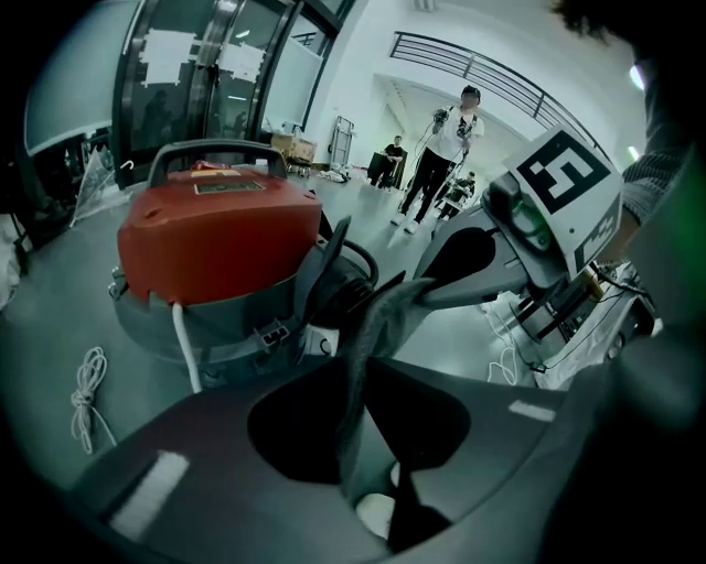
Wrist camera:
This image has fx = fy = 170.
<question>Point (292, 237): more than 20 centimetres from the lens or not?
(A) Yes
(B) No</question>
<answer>B</answer>
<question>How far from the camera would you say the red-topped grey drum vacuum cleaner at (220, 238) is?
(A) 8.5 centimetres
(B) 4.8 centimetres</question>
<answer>A</answer>
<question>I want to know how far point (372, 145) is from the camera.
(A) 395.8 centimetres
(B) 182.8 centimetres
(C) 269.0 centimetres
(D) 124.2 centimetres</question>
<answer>A</answer>
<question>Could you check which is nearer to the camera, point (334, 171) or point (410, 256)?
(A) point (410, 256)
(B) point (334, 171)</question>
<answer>A</answer>
